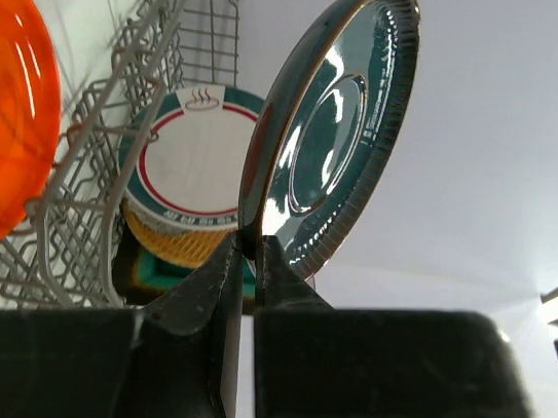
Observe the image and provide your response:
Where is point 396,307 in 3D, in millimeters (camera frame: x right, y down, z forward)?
(306, 258, 1069)

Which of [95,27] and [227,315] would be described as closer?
[227,315]

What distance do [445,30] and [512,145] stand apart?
26.9 centimetres

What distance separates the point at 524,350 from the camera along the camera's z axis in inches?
40.75

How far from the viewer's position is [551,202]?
80.3 cm

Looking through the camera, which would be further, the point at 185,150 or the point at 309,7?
the point at 309,7

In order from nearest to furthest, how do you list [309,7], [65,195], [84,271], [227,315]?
[227,315] < [65,195] < [84,271] < [309,7]

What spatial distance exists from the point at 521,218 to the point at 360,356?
0.963m

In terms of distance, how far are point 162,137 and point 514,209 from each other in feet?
2.379

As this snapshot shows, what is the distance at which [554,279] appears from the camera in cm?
106.9

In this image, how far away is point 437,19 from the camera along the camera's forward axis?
51.4 centimetres

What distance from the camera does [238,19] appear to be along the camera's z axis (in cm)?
54.5

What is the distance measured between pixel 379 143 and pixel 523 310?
1.090 metres

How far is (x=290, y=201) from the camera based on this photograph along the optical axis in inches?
7.57

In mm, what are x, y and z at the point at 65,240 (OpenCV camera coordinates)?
(-180, 27, 334)

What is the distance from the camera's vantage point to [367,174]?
0.239 metres

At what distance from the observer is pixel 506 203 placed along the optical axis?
2.686 ft

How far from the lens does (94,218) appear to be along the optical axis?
39.8 cm

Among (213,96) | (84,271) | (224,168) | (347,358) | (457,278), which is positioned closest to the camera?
(347,358)

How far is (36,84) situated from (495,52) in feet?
1.814

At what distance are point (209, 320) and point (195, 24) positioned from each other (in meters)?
0.570

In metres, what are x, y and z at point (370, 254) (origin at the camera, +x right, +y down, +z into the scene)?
(0.236, 0.116, 1.053)

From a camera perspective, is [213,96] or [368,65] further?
[213,96]
